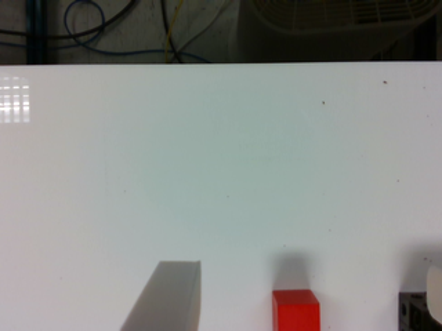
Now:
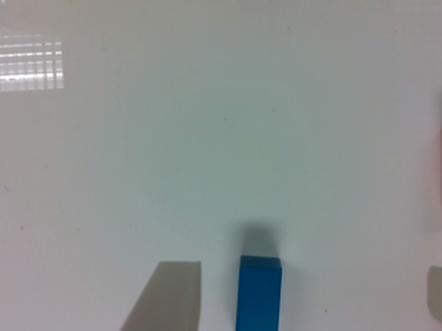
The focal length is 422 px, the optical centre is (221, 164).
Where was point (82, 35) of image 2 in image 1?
out of view
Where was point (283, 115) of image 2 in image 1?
[119, 274]
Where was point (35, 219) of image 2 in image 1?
out of view
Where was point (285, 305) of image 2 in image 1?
out of view
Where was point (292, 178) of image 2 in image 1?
out of view
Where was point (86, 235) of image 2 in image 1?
out of view
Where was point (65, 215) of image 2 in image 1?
out of view
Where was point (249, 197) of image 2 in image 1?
out of view
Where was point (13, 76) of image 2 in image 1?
out of view
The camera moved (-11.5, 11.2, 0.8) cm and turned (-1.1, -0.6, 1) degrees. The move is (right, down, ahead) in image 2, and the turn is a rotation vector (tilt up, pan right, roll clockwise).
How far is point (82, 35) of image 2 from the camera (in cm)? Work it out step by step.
Match in image 1: out of view, so can't triangulate
Estimated depth ≈ 30.7 cm
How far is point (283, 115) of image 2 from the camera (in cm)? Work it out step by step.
Match in image 1: (119, 274)
Lens distortion: small
With the camera's turn undone = (119, 274) rotated by (1.1, 0.6, -1) degrees = (126, 267)
Disparity in x = 126 − 283 = -157 px
Pixels from centre = 126 − 221 = -95 px
Depth = (focal length × move right − pixels from centre × move ahead) / disparity = (422 × (-11.5) − (-95) × 0.8) / (-157) = (-4853 − (-76)) / (-157) = -4777 / (-157) = 30.4 cm
